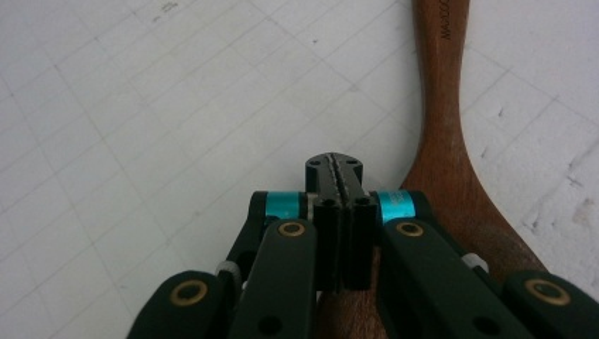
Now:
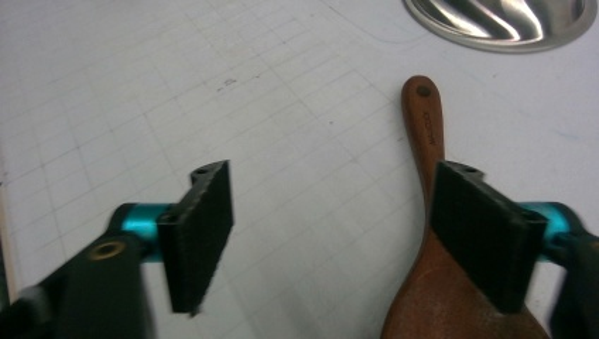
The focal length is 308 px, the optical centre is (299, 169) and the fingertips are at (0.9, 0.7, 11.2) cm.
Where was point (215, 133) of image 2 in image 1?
[155, 78]
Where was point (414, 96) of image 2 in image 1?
out of view
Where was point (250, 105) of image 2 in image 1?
[200, 33]
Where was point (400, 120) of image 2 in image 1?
[411, 23]
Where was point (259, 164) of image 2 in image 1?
[220, 112]
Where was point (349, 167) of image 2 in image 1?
[348, 98]
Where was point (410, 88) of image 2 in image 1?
out of view
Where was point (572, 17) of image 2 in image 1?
out of view
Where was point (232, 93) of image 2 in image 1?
[173, 22]
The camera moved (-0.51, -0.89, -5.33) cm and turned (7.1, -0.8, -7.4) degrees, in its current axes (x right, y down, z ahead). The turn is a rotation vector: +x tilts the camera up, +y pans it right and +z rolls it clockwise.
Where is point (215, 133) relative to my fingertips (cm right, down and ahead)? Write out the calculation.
Match in image 1: (155, 78)
Lens distortion: small
Without the rotation = (155, 78) rotated by (-7.1, 0.8, 7.4) degrees = (175, 102)
Parallax in x = 175 - 215 = -40 px
Pixels from centre = 175 - 299 = -124 px
Depth = (focal length × move right - pixels from centre × move ahead) / parallax = (308 × (-0.51) - (-124) × (-5.33)) / (-40) = (-157.08 - 660.92) / (-40) = -818 / (-40) = 20.4 cm
Right of the camera = (x - centre x) × depth / focal length = (215 - 299) × 20.4 / 308 = -5.6 cm
Down from the camera = (y - centre y) × depth / focal length = (133 - 169) × 20.4 / 308 = -2.4 cm
From the fingertips = (right, down, depth) - fingertips = (-5.6, -2.4, 20.4) - (0.9, 0.7, 11.2) = (-6.5, -3.1, 9.2) cm
Between the fingers? no
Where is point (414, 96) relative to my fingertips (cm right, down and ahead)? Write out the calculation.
Match in image 1: out of view, so can't triangulate
Depth ≈ 18.8 cm
Right of the camera = (x - centre x) × depth / focal length = (414 - 299) × 18.8 / 308 = 7.0 cm
Down from the camera = (y - centre y) × depth / focal length = (96 - 169) × 18.8 / 308 = -4.5 cm
From the fingertips = (right, down, depth) - fingertips = (7.0, -4.5, 18.8) - (0.9, 0.7, 11.2) = (6.1, -5.2, 7.6) cm
Between the fingers? no
